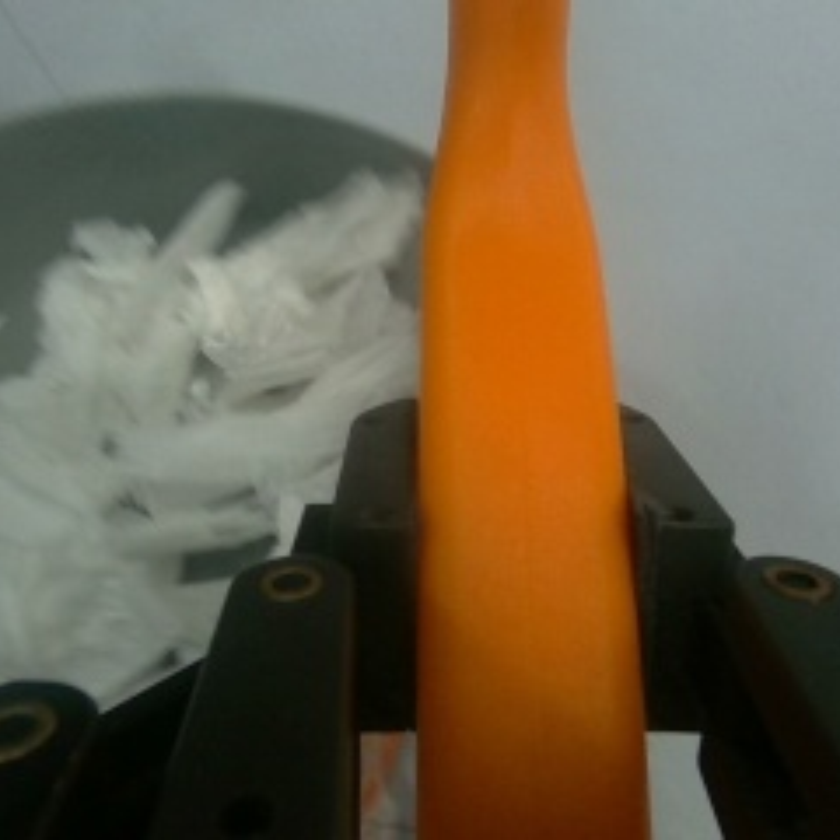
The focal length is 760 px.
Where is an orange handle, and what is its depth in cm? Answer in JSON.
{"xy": [530, 670], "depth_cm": 7.5}
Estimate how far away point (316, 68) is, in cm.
22.6
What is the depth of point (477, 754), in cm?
7.2
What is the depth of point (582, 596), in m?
0.08
